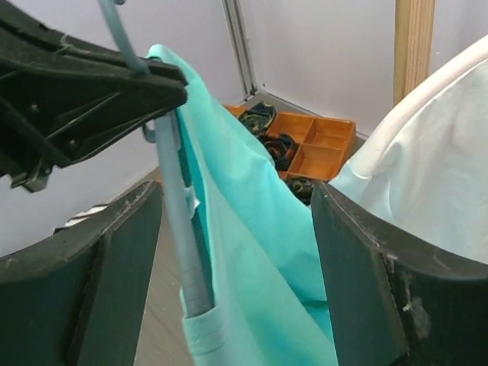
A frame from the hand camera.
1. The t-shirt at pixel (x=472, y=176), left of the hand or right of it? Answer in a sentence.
For the t-shirt at pixel (x=472, y=176), it's right.
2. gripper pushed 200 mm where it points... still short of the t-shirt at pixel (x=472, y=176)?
no
